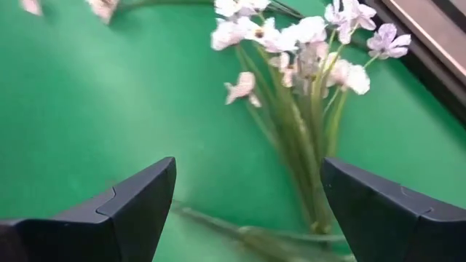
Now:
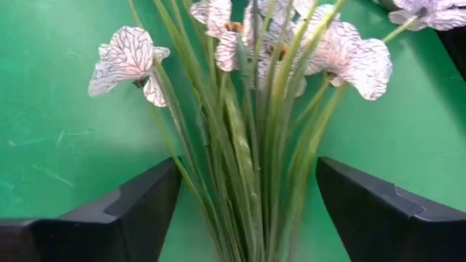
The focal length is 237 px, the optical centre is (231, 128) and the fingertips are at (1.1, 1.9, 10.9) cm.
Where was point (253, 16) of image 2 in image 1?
[298, 61]
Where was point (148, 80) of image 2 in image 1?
[251, 94]
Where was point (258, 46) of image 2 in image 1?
[302, 74]
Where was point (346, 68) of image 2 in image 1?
[346, 80]
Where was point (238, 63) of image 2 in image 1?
[294, 83]
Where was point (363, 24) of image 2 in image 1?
[354, 59]
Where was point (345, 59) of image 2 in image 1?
[345, 76]
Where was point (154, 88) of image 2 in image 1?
[255, 98]
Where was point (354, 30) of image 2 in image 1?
[348, 62]
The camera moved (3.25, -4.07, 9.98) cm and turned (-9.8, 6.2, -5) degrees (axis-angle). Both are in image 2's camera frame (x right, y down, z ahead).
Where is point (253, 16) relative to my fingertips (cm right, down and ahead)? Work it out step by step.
Match in image 1: (298, 61)
Lens distortion: small
Without the rotation = (298, 61) rotated by (9.8, -6.2, 5) degrees = (282, 22)
Parallax in x = 282 - 253 = 29 px
Pixels from centre = 282 - 231 = 51 px
Depth = (focal length * move right - pixels from centre * move ahead) / parallax = (237 * 3.25 - 51 * 9.98) / 29 = (770.25 - 508.98) / 29 = 261.27 / 29 = 9.0 cm
Right of the camera = (x - centre x) * depth / focal length = (253 - 231) * 9.0 / 237 = 0.8 cm
Down from the camera = (y - centre y) * depth / focal length = (16 - 128) * 9.0 / 237 = -4.3 cm
Offset = (right, down, depth) - fingertips = (0.8, -4.3, 9.0) - (1.1, 1.9, 10.9) = (-0.3, -6.2, -1.9) cm
Would closing now pinch that exact spot? no
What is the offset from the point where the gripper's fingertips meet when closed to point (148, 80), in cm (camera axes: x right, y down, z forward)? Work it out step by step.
Match in image 1: (251, 94)
Lens distortion: small
Without the rotation = (251, 94) rotated by (9.8, -6.2, 5) degrees = (230, 52)
Parallax in x = 230 - 148 = 82 px
Pixels from centre = 230 - 231 = -1 px
Depth = (focal length * move right - pixels from centre * move ahead) / parallax = (237 * 3.25 - (-1) * 9.98) / 82 = (770.25 - (-9.98)) / 82 = 780.23 / 82 = 9.5 cm
Right of the camera = (x - centre x) * depth / focal length = (148 - 231) * 9.5 / 237 = -3.3 cm
Down from the camera = (y - centre y) * depth / focal length = (80 - 128) * 9.5 / 237 = -1.9 cm
Offset = (right, down, depth) - fingertips = (-3.3, -1.9, 9.5) - (1.1, 1.9, 10.9) = (-4.4, -3.8, -1.4) cm
Would closing now pinch that exact spot? no
